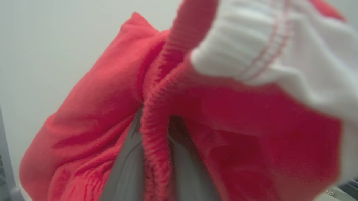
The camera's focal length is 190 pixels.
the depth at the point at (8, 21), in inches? approx. 13.9 in
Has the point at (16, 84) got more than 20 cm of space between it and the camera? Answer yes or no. yes
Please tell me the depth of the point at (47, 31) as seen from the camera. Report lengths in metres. approx. 0.417 m
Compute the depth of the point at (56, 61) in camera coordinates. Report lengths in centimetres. approx. 45.5 cm
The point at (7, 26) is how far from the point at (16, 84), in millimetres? approx. 135 mm
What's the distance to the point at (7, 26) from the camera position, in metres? approx. 0.355 m
